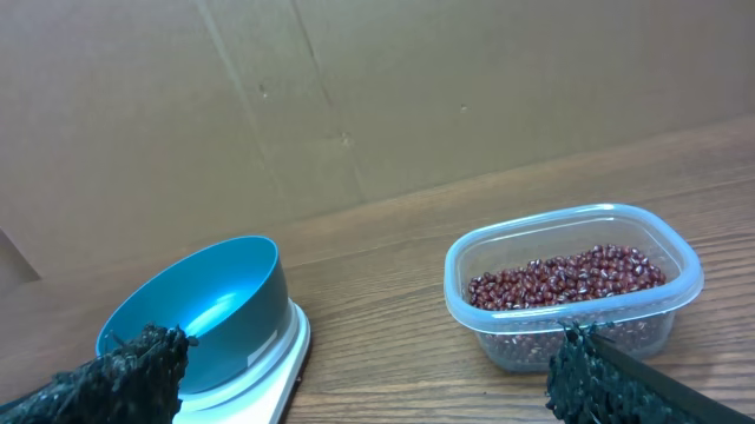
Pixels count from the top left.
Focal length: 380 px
> How far does the hand have to reach forward to get level with the white scale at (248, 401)?
About 14.7 cm.
> How far does the hand have to reach forward to get level with the blue bowl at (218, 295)?
About 27.0 cm.
> In the wrist camera image, what side-to-side and up-down translation aligns the tool tip with the white scale?
The offset is 10.4 cm left and 20.1 cm down.
> Where does the blue bowl sit, left or right, with respect to the gripper?
Left!
